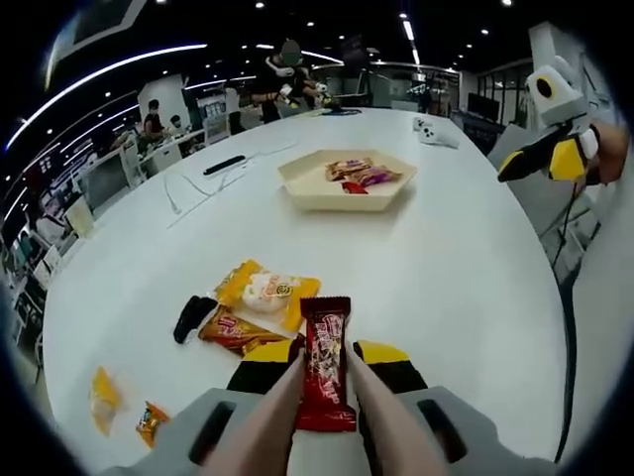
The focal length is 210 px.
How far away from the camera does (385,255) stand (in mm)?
199

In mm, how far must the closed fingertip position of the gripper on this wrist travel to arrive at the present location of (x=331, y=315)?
20

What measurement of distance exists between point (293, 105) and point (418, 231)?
150.7 centimetres

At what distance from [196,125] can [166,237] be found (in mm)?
3915

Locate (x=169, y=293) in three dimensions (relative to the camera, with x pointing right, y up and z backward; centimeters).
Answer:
(-16.5, -5.4, -17.9)

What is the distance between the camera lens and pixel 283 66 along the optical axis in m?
1.205

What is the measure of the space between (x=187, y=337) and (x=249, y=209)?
20.0 cm

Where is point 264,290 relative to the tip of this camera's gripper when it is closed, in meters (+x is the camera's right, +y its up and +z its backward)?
(-0.045, 0.013, -0.039)

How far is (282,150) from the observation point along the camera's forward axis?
0.537 metres

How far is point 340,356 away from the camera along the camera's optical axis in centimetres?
11.5

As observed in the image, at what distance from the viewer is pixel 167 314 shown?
0.158m

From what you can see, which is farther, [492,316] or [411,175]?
[411,175]

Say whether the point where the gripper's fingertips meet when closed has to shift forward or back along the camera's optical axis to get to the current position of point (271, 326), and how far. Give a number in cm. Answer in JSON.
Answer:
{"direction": "forward", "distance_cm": 2.4}

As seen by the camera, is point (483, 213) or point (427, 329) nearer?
point (427, 329)

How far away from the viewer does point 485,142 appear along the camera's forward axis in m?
1.930

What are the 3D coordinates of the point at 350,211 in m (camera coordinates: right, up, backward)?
(0.036, 0.041, -0.263)

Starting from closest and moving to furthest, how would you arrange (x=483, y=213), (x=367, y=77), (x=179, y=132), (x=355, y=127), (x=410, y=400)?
1. (x=410, y=400)
2. (x=483, y=213)
3. (x=355, y=127)
4. (x=367, y=77)
5. (x=179, y=132)

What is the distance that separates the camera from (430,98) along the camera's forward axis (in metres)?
3.612

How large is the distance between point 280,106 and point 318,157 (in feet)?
4.291

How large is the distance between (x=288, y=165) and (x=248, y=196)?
8.7cm

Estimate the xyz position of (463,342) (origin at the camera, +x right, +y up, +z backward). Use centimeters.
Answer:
(10.7, -7.5, -11.9)

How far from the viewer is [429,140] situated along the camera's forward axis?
523 millimetres

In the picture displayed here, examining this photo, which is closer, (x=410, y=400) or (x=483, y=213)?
(x=410, y=400)

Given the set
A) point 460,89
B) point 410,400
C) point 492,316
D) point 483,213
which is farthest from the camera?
point 460,89

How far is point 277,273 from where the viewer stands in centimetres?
19.4

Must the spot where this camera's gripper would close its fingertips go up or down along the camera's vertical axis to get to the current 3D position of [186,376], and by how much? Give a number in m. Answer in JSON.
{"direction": "down", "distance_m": 0.053}

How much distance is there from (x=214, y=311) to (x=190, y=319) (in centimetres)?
2.4
